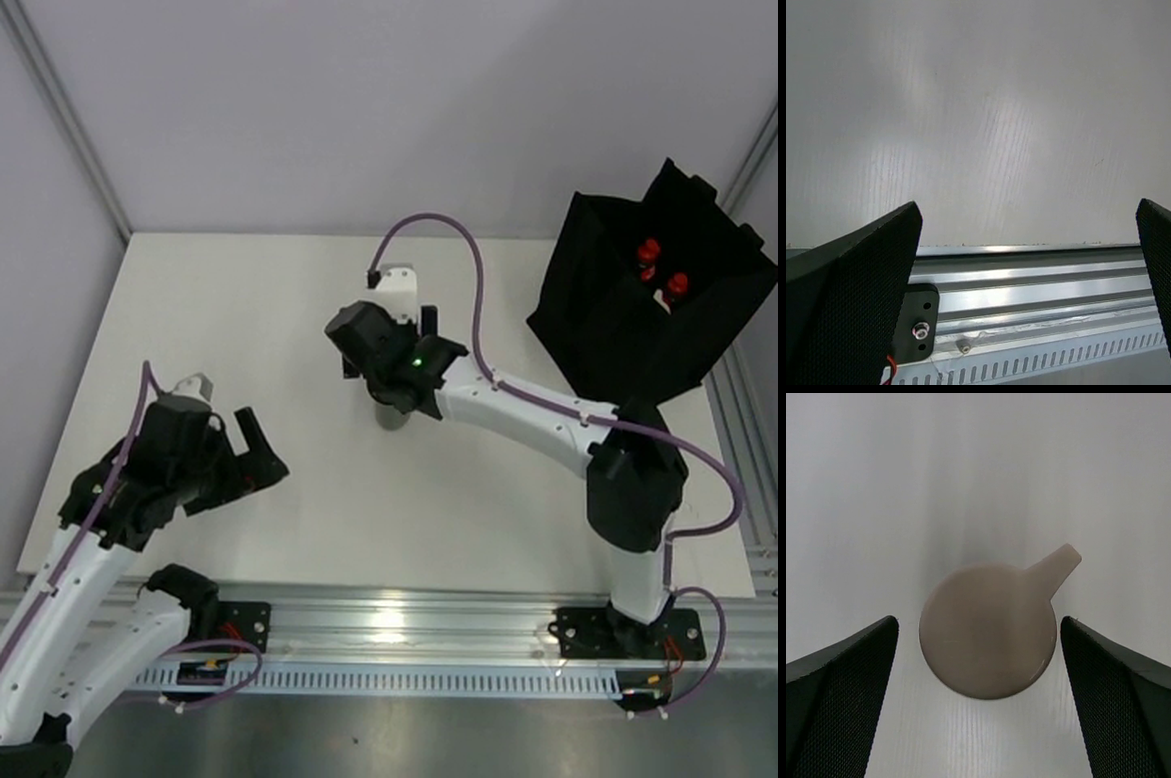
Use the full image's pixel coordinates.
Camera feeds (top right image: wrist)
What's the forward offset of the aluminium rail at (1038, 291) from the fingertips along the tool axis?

Roughly 4.9 cm.

